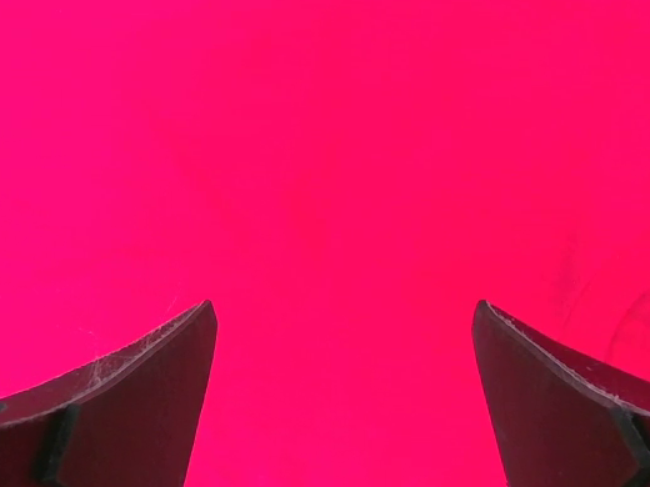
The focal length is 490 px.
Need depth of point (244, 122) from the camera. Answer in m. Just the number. 0.267
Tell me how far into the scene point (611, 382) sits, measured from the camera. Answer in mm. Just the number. 84
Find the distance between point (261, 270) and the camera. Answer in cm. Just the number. 26.2
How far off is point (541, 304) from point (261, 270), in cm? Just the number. 14.0
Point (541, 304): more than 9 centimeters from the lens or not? yes
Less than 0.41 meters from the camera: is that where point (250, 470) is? yes
